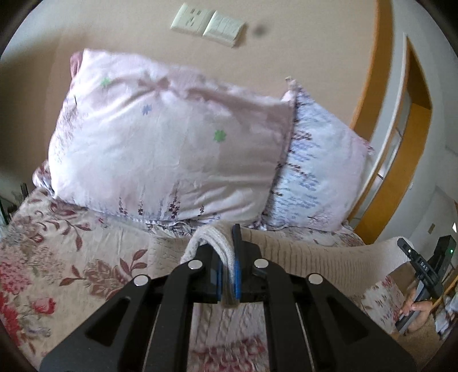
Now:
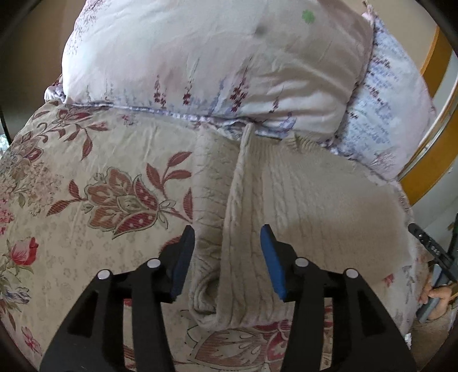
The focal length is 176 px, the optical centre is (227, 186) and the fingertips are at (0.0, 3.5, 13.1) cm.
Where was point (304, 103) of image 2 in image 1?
[224, 203]
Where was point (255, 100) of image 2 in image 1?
[186, 209]
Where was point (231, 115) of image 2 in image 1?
[172, 220]
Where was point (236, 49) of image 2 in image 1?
[167, 178]
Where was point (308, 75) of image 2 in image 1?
[224, 183]
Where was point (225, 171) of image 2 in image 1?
[167, 263]
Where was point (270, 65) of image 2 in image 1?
[193, 185]
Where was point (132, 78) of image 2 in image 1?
[104, 196]
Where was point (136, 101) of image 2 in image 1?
[107, 210]
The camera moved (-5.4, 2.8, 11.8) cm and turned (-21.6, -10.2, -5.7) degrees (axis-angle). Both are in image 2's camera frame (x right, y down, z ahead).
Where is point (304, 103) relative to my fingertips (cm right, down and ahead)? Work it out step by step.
Same point in image 1: (224, 203)
Lens distortion: too large to triangulate
Estimated depth ≈ 22.4 cm
Right of the camera ≈ 11.4 cm
Down from the camera ≈ -12.6 cm
Offset = (right, down, depth) - fingertips = (11.4, -12.6, 22.4) - (0.0, 3.5, 13.1) = (11.4, -16.1, 9.3) cm
Between the fingers? no
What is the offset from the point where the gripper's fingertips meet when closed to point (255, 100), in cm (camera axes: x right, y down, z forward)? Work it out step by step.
Same point in image 1: (186, 209)
Lens distortion: too large to triangulate
Estimated depth ≈ 21.2 cm
Right of the camera ≈ 3.7 cm
Down from the camera ≈ -11.6 cm
Offset = (right, down, depth) - fingertips = (3.7, -11.6, 21.2) - (0.0, 3.5, 13.1) = (3.7, -15.1, 8.1) cm
Between the fingers? no
